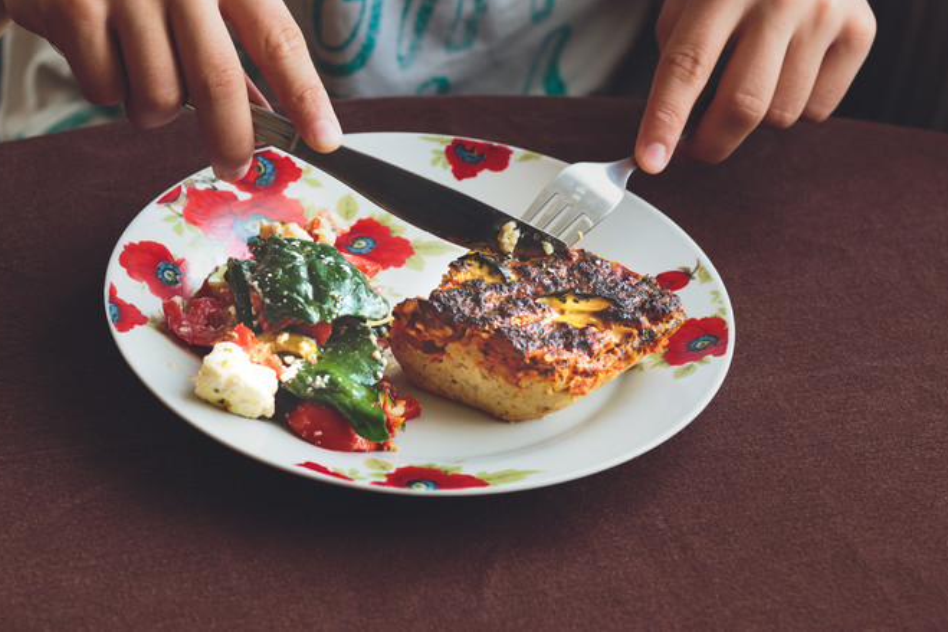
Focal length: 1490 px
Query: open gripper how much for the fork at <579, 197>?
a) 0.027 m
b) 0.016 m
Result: a
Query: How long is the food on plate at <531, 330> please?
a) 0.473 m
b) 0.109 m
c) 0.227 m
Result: b
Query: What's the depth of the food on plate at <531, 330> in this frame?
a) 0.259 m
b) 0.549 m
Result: b
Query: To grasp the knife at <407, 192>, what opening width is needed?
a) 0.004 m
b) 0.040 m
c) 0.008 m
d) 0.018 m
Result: d
